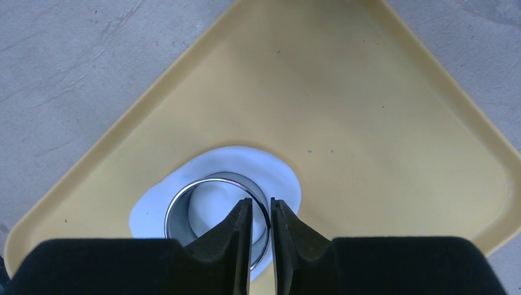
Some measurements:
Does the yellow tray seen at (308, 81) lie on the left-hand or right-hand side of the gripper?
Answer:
I'd say right.
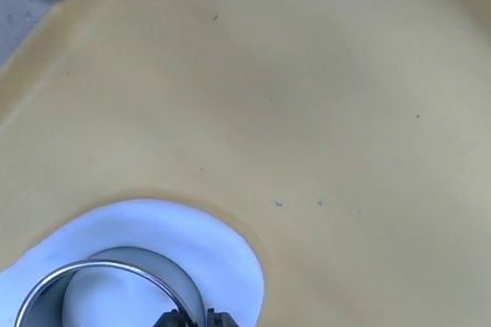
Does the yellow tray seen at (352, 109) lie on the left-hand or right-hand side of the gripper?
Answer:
I'd say right.
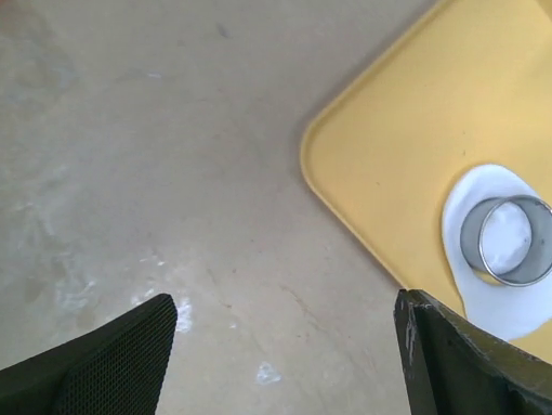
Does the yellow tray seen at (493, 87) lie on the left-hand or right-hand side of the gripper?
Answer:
I'd say right.
